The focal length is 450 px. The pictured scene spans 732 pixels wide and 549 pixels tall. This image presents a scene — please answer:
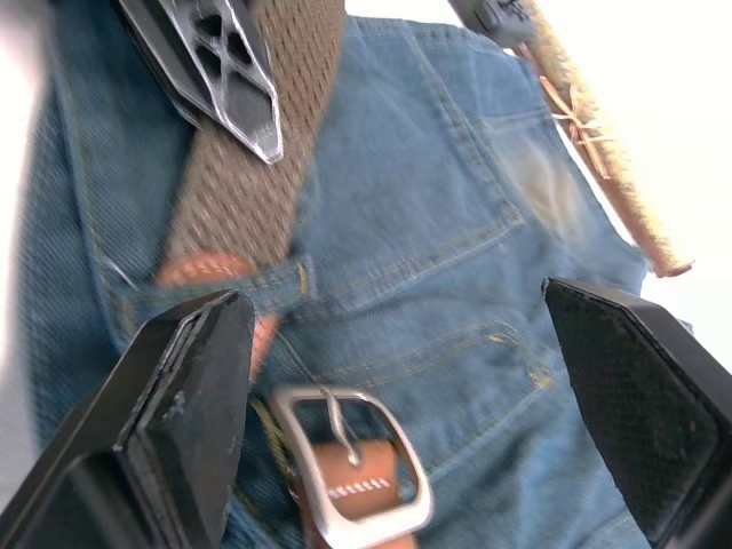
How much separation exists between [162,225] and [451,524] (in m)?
0.133

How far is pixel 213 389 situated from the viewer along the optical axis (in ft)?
0.242

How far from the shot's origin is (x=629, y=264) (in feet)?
1.296

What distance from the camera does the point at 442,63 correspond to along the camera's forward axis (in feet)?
0.997

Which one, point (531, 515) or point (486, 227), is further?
point (486, 227)

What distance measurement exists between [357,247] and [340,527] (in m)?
0.100

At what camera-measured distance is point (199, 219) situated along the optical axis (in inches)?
4.84

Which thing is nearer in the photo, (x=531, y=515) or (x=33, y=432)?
(x=33, y=432)

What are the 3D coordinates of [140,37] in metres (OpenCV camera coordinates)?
(-0.062, -0.064, 0.123)

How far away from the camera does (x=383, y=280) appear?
0.176 m

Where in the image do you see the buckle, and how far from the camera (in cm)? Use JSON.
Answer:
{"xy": [348, 476], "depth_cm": 10.8}

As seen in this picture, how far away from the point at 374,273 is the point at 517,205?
0.157 m

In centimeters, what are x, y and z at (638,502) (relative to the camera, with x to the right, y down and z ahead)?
(4.3, 3.7, 7.0)

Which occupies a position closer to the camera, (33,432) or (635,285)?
(33,432)

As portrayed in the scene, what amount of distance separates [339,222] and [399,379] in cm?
6.2

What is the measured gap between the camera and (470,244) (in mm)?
235

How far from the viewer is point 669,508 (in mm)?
64

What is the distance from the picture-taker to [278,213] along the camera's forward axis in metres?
0.142
